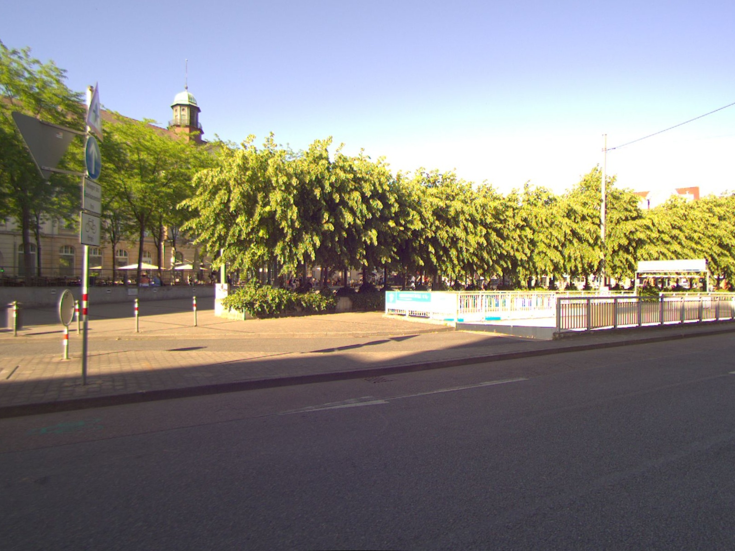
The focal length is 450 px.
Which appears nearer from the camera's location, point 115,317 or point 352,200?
point 115,317

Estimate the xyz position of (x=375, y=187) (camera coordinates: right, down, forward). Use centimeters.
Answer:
(35, -421, 2256)

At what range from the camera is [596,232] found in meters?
29.5

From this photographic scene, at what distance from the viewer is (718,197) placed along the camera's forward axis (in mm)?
33690

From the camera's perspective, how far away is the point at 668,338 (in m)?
12.6

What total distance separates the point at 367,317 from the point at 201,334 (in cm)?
585

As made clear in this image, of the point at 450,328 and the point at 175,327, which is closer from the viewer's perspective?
the point at 175,327

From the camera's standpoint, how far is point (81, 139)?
242 inches

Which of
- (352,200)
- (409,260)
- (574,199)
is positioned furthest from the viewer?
(574,199)

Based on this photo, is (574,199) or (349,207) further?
(574,199)

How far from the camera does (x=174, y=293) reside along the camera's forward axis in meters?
30.0

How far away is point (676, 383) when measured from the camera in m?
6.68

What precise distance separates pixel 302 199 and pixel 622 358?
43.2 feet

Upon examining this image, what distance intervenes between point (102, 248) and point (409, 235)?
18688 millimetres

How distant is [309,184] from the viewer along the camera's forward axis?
18.6 m

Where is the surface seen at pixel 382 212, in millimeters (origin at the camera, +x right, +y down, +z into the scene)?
(747, -3024, 22610)

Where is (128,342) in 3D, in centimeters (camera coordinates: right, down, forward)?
(-568, 154, 1064)

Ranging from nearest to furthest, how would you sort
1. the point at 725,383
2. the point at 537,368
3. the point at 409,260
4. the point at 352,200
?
the point at 725,383
the point at 537,368
the point at 352,200
the point at 409,260

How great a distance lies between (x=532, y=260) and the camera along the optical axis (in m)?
28.7

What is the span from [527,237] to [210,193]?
1950cm

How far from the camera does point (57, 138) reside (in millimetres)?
6057

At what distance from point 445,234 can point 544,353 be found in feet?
50.8

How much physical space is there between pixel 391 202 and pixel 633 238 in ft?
58.7
